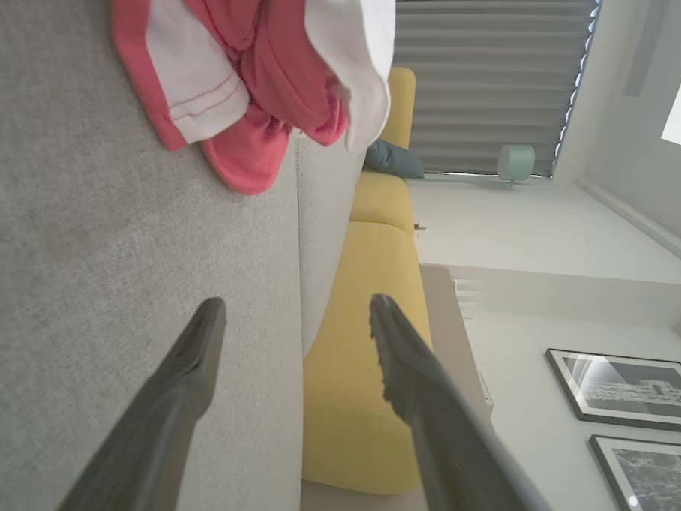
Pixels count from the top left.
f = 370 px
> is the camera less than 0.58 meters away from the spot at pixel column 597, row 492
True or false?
False
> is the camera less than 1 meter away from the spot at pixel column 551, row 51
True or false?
False
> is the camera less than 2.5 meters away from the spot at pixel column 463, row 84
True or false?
False
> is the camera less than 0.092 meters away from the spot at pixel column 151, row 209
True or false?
False
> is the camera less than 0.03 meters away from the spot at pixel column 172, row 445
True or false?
False
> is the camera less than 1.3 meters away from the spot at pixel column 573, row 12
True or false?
False
